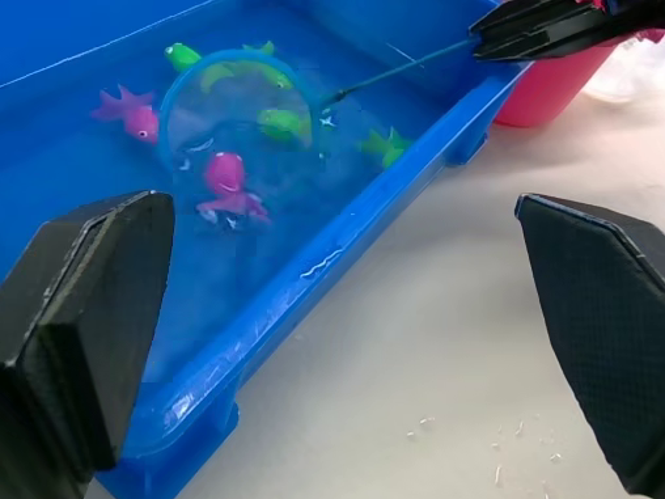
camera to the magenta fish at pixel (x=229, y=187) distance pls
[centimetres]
Around 22.7 cm.

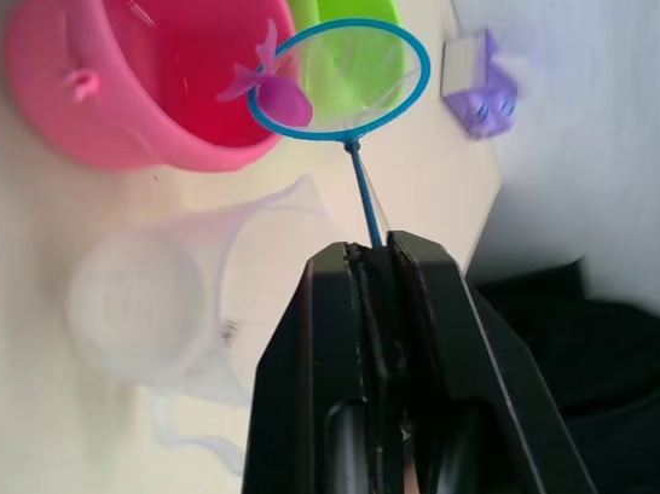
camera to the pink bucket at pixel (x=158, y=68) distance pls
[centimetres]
Around 25.6 cm.

